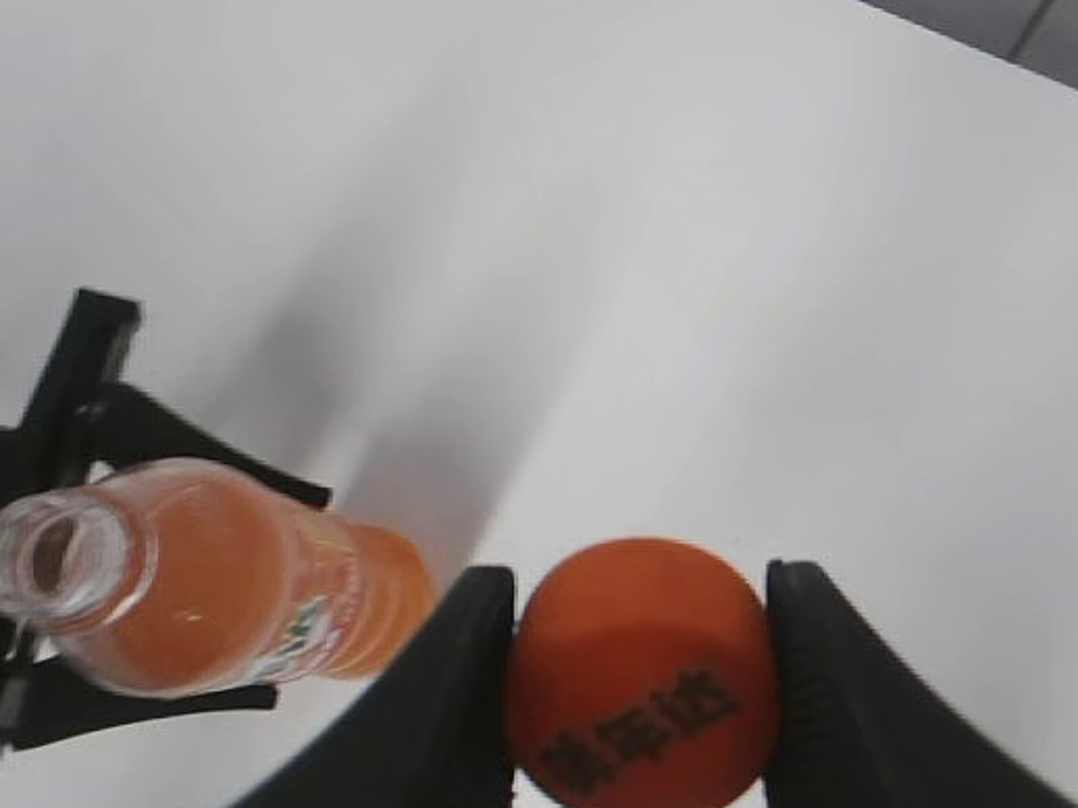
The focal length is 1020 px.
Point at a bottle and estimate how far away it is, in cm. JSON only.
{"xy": [175, 577], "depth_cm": 24.6}
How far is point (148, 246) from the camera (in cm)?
47.4
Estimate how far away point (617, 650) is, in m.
0.103
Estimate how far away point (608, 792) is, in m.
0.107
